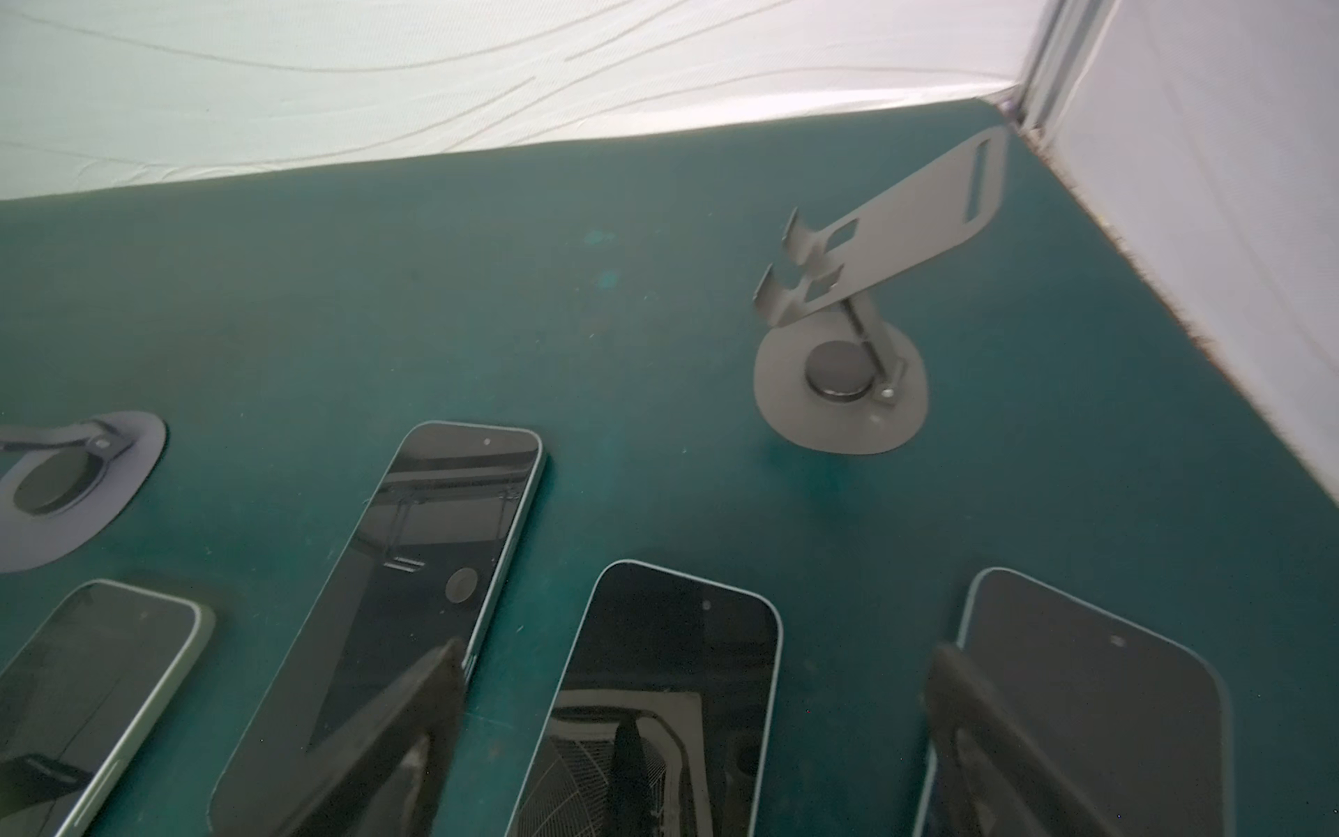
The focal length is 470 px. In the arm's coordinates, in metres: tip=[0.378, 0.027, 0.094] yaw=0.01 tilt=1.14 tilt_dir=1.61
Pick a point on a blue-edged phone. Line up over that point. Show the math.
Blue-edged phone: pixel (667, 695)
Going straight down, the gripper lands at: (706, 728)
Gap right in the picture: about -0.013 m
Gap up in the picture: about 0.009 m
Picture right, in the arm's axes = (cos(yaw), sin(yaw)) = (cos(0.01), sin(0.01)) = (1.000, 0.010)
Picture up, in the arm's axes = (-sin(yaw), cos(yaw)) = (-0.010, 1.000)
Move = gap right * picture right + gap up * picture up = -0.013 * (1.000, 0.010) + 0.009 * (-0.010, 1.000) = (-0.013, 0.009) m
Target = tip + move = (0.378, 0.027) + (-0.013, 0.009) = (0.365, 0.036) m
Length of the move = sqrt((-0.013)^2 + 0.009^2) = 0.016 m
Lined up to begin with (within 0.02 m)? 0.016 < 0.02, so yes
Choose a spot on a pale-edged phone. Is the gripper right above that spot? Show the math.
Pale-edged phone: pixel (428, 552)
Going straight down, the gripper lands at: (706, 728)
Gap right in the picture: about -0.117 m
Gap up in the picture: about 0.060 m
Picture right, in the arm's axes = (cos(yaw), sin(yaw)) = (cos(0.01), sin(0.01)) = (1.000, 0.010)
Picture up, in the arm's axes = (-sin(yaw), cos(yaw)) = (-0.010, 1.000)
Move = gap right * picture right + gap up * picture up = -0.117 * (1.000, 0.010) + 0.060 * (-0.010, 1.000) = (-0.118, 0.059) m
Target = tip + move = (0.378, 0.027) + (-0.118, 0.059) = (0.260, 0.086) m
Length of the move = sqrt((-0.118)^2 + 0.059^2) = 0.132 m
Lined up (within 0.02 m)? 0.132 >= 0.02, so no
